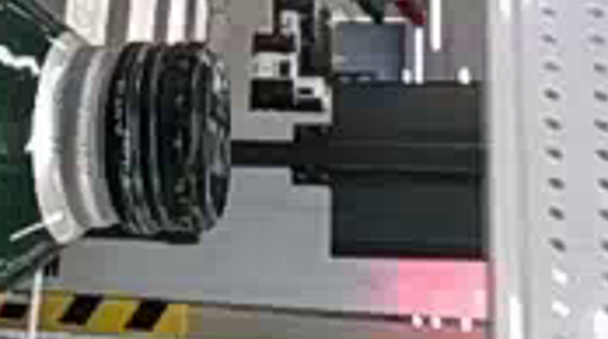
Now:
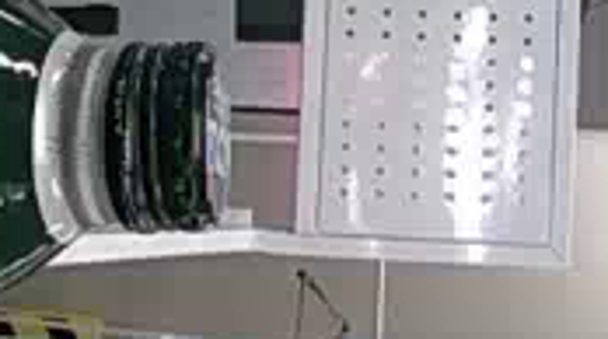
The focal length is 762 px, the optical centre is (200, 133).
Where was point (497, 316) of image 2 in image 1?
out of view
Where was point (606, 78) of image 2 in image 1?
out of view
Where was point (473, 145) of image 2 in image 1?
out of view
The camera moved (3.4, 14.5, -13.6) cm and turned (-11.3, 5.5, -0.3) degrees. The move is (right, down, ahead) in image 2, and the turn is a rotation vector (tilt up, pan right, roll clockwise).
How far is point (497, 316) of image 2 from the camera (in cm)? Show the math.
In image 1: out of view, so can't triangulate
Depth ≈ 210.8 cm
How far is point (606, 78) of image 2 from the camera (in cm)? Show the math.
In image 1: out of view, so can't triangulate
Depth ≈ 263.0 cm
